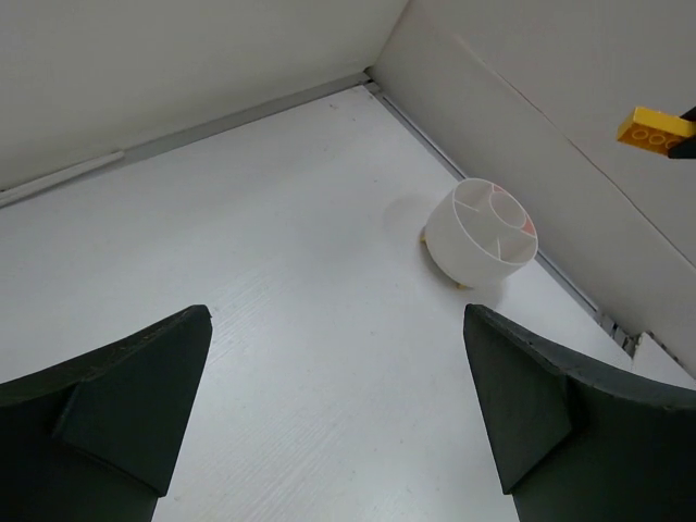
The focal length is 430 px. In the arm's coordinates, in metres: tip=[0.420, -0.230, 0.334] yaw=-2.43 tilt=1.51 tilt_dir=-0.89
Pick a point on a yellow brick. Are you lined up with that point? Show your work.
Yellow brick: at (654, 131)
Going straight down, the gripper lands at: (210, 467)
Error right in the image ≈ 0.313 m
Error up in the image ≈ 0.258 m
Image right, in the arm's axes = (cos(yaw), sin(yaw)) = (cos(-2.43), sin(-2.43)) = (-0.757, -0.653)
Image up, in the arm's axes = (-sin(yaw), cos(yaw)) = (0.653, -0.757)
Move = error right × image right + error up × image up = 0.313 × (-0.757, -0.653) + 0.258 × (0.653, -0.757) = (-0.068, -0.400) m
New position = tip + move = (0.420, -0.230) + (-0.068, -0.400) = (0.352, -0.630) m
Length of the move = √((-0.068)² + (-0.400)²) = 0.406 m
Lined up (within 0.02 m)? 0.406 ≥ 0.02, so no
